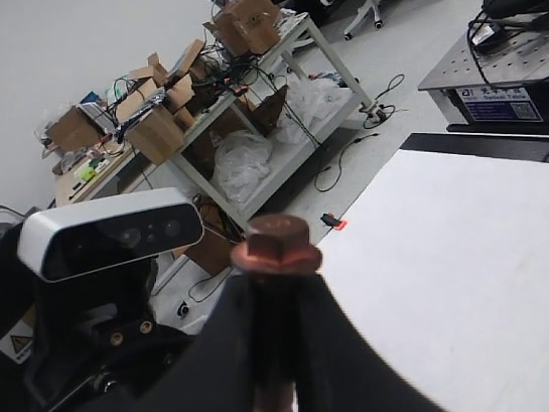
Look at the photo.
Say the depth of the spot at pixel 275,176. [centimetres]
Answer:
274.9
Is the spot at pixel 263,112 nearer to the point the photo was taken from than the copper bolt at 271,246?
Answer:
No.
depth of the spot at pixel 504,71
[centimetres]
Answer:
70.8
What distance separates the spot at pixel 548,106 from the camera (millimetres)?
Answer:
676
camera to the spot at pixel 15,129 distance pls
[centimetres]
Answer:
414.3
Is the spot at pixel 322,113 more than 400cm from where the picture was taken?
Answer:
No.
